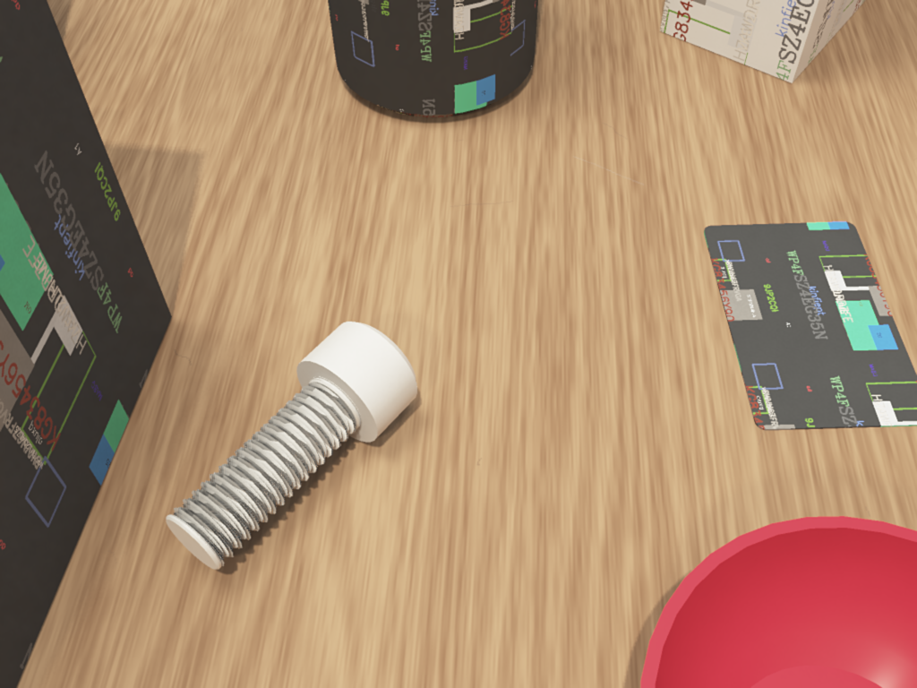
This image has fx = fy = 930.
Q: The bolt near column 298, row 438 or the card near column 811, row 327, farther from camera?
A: the card
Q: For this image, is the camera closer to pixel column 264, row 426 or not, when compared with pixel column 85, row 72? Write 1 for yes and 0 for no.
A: 1
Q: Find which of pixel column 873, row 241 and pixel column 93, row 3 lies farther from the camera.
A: pixel column 93, row 3
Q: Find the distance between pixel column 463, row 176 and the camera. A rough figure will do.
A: 349 millimetres
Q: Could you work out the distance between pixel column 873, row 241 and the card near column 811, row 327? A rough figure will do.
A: 50 millimetres
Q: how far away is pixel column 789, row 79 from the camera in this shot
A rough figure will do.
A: 381 millimetres
